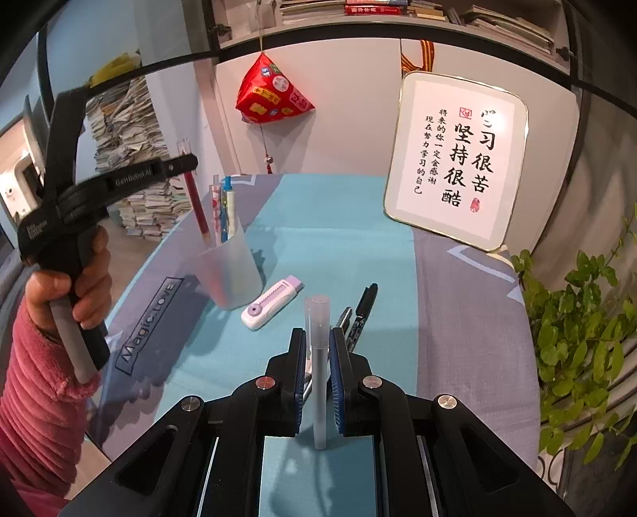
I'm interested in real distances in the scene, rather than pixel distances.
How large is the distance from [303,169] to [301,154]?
0.050 metres

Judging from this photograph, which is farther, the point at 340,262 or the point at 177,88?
the point at 177,88

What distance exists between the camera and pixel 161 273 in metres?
0.336

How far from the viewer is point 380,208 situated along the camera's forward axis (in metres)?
0.381

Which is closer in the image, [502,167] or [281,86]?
[502,167]

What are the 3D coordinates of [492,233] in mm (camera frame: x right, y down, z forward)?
(247, -54, 278)

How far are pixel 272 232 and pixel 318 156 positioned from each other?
41.0cm

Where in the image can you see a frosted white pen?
[319, 382]

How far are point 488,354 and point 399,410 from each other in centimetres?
21.0

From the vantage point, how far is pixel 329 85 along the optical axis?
490 mm

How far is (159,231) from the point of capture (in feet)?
4.068

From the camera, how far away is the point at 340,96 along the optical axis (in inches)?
19.94

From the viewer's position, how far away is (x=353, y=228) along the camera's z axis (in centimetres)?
35.2

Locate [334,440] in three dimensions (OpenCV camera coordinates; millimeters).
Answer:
(15, 143, 172)

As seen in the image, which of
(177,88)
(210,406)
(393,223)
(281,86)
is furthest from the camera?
(177,88)

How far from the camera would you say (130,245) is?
135.2 cm

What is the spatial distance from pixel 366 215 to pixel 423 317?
19.0 centimetres

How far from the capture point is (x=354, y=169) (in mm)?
664
